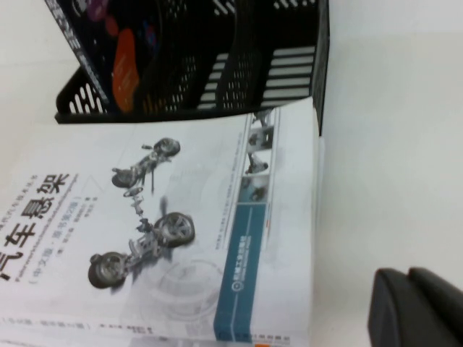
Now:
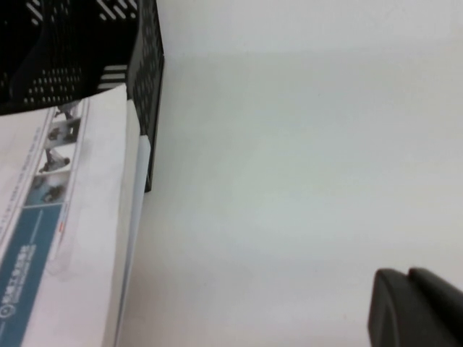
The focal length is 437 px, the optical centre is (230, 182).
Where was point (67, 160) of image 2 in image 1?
[266, 164]
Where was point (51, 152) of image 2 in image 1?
[252, 156]
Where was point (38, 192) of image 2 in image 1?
[247, 191]
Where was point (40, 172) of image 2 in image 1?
[246, 174]
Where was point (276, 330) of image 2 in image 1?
hidden
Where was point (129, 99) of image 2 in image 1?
[313, 108]
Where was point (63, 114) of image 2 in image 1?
[259, 121]
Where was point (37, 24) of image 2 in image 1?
[218, 14]
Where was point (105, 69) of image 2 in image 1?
[274, 53]
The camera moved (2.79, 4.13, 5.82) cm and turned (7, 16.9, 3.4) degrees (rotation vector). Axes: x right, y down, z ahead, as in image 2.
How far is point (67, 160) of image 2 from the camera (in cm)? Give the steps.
Same point in image 1: (266, 164)
Lens distortion: small
Without the rotation = (266, 164) rotated by (-7, -16.9, -3.4) degrees = (136, 220)
Parallax in x = 136 − 67 = 69 px
Pixels from centre = 136 − 230 = -94 px
Depth = (focal length × move right − pixels from centre × move ahead) / parallax = (437 × 2.79 − (-94) × 5.82) / 69 = (1219.23 − (-547.08)) / 69 = 1766.31 / 69 = 25.6 cm
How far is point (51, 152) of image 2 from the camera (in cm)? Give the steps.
Same point in image 1: (252, 156)
Lens distortion: small
Without the rotation = (252, 156) rotated by (-7, -16.9, -3.4) degrees = (121, 212)
Parallax in x = 121 − 51 = 70 px
Pixels from centre = 121 − 230 = -109 px
Depth = (focal length × move right − pixels from centre × move ahead) / parallax = (437 × 2.79 − (-109) × 5.82) / 70 = (1219.23 − (-634.38)) / 70 = 1853.61 / 70 = 26.5 cm
